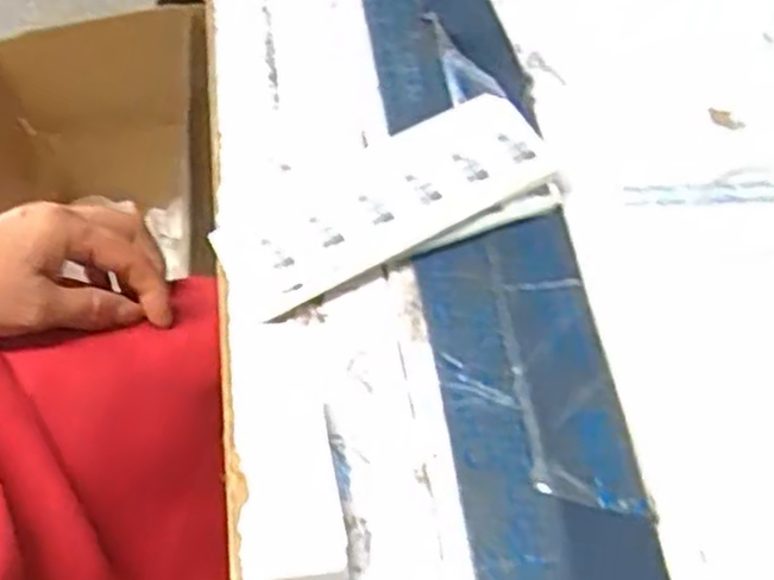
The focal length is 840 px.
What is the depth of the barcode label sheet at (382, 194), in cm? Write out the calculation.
Edges: (225, 275), (528, 126)
Actual size ~ 16.3 cm
Size in pixels = sqrt((528 - 225)**2 + (275 - 126)**2) = 338 px
Depth = focal length * actual size / size in pixels = 840 * 16.3 / 338 = 40.5 cm
